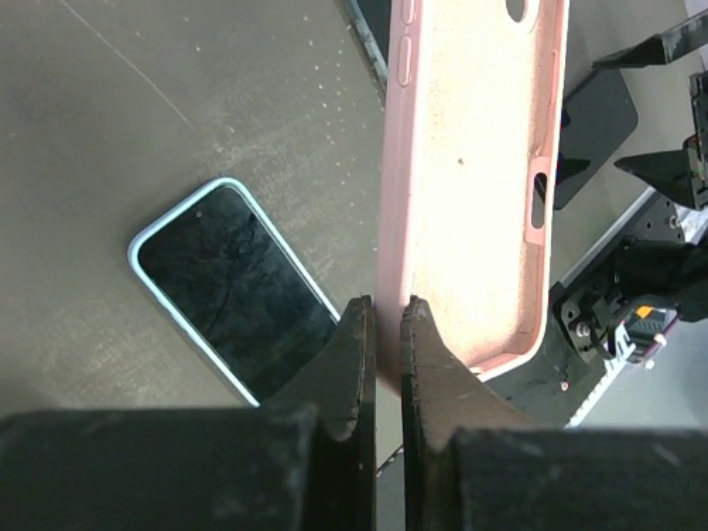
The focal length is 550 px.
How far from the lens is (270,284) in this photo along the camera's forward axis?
0.335m

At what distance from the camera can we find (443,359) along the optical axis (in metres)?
0.100

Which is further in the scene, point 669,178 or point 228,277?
point 669,178

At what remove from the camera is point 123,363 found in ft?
1.016

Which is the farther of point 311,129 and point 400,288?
point 311,129

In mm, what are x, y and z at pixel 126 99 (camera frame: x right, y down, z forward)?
(-121, -89, 297)

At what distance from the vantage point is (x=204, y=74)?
0.316 meters

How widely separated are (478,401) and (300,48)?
30.8cm

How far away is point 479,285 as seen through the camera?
0.560 feet

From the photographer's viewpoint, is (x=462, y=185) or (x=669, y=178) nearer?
(x=462, y=185)

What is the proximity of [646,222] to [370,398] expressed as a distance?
1.759 feet

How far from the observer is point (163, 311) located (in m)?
0.317

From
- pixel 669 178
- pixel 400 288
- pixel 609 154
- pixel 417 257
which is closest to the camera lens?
pixel 400 288

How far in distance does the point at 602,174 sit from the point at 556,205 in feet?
0.259

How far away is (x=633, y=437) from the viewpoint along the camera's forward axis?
0.107 ft

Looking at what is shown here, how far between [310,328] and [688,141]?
29.5 centimetres

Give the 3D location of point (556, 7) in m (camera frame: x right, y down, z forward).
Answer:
(0.066, -0.084, 0.171)

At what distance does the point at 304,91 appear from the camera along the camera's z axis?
34.7 cm

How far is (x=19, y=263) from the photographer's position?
0.922ft

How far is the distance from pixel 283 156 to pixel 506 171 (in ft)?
0.655

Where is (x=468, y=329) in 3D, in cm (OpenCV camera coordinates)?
(3.6, 2.0, 17.0)

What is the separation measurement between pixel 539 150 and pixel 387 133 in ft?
0.238

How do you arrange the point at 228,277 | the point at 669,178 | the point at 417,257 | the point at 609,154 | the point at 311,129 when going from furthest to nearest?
the point at 609,154
the point at 669,178
the point at 311,129
the point at 228,277
the point at 417,257
